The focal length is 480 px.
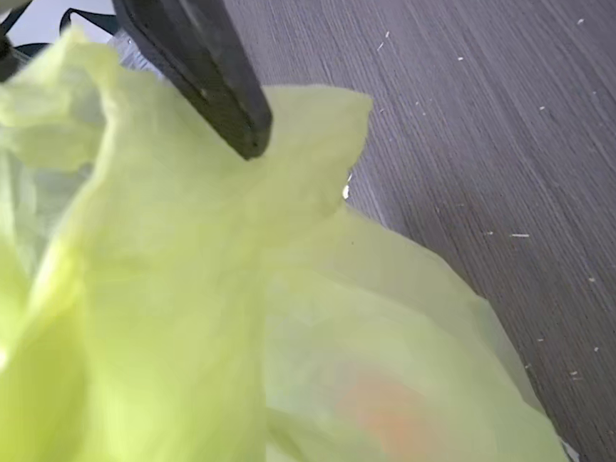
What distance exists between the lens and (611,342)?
0.994 ft

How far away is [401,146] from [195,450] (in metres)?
0.334

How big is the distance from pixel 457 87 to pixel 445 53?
29 millimetres

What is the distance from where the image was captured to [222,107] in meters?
0.088

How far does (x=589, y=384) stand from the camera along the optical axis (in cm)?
30.5

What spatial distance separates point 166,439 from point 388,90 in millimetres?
363

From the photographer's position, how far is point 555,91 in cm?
33.9

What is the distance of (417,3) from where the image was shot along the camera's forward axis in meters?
0.403

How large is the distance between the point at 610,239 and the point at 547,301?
47mm

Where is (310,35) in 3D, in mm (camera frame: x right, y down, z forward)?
(0, -177, 456)

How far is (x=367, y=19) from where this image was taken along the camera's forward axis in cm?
42.5

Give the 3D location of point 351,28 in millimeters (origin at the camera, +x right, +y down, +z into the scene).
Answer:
(37, -171, 432)

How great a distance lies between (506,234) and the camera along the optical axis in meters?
0.339

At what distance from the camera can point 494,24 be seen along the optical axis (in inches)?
14.43

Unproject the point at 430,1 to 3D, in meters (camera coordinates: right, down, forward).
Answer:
(0.096, -0.174, 0.396)

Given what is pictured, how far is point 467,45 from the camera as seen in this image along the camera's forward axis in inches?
14.73
